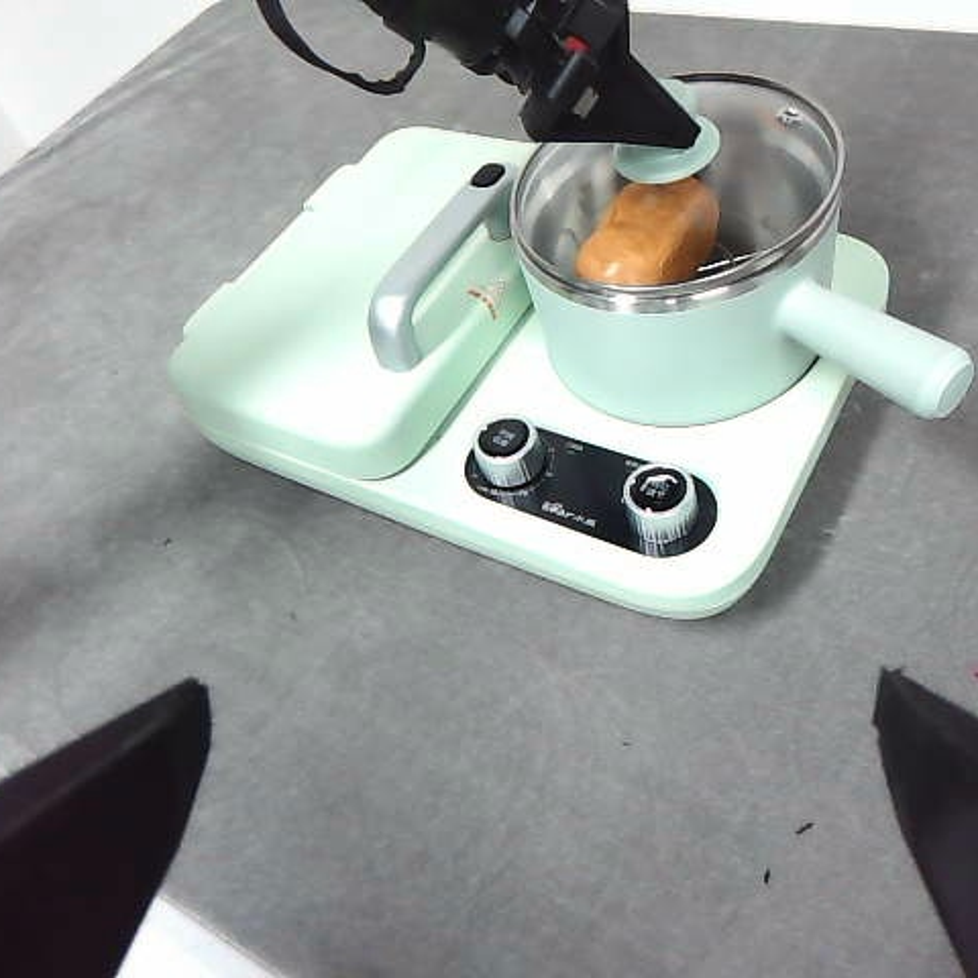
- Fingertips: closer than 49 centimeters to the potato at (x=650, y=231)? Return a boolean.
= true
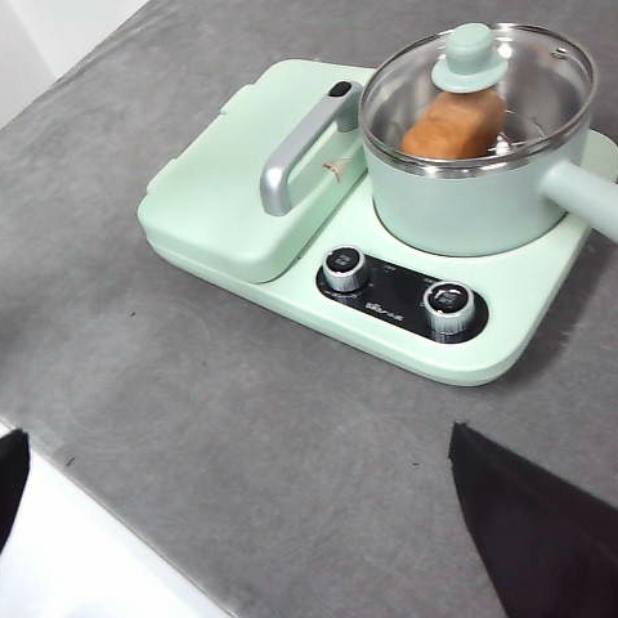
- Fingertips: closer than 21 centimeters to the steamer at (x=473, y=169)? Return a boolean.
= false
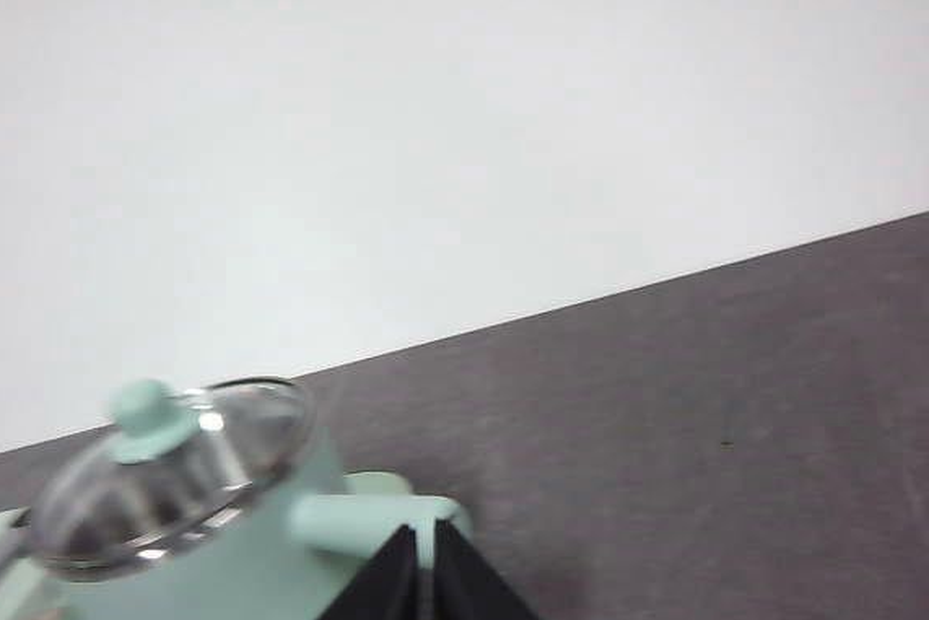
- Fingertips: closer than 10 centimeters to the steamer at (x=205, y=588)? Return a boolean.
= false
